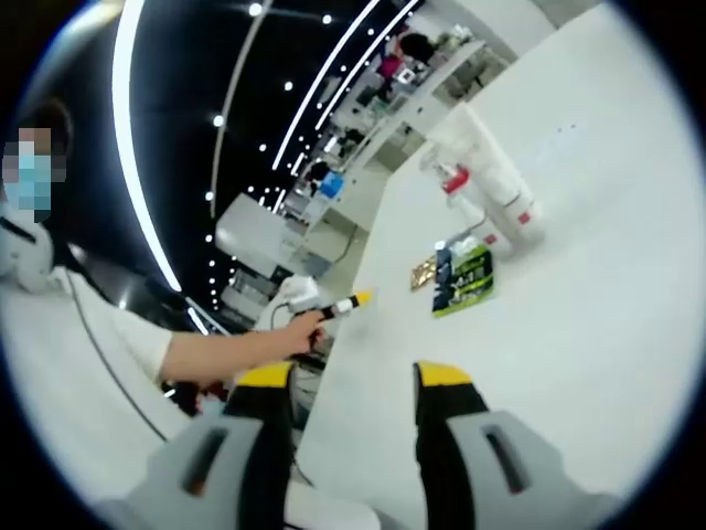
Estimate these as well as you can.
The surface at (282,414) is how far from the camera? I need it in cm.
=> I'd say 6 cm.
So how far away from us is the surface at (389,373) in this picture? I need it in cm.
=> It's 36 cm away.
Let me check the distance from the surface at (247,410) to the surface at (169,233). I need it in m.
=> roughly 4.09 m
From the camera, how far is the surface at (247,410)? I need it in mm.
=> I'd say 61 mm.
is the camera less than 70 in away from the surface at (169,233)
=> no
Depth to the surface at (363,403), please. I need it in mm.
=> About 367 mm from the camera.
